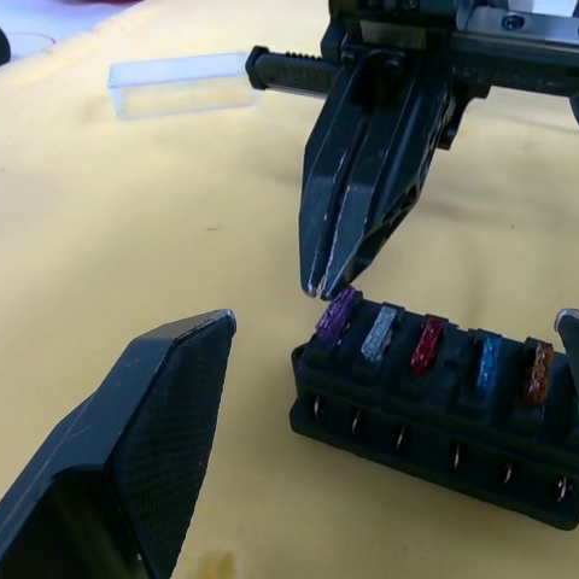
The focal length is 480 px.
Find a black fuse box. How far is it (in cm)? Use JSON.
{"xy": [519, 457], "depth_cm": 13.4}
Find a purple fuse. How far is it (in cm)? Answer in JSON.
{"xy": [329, 328], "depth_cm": 15.4}
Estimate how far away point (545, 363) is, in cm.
13.8
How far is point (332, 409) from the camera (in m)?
0.157
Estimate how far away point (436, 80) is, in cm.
14.4
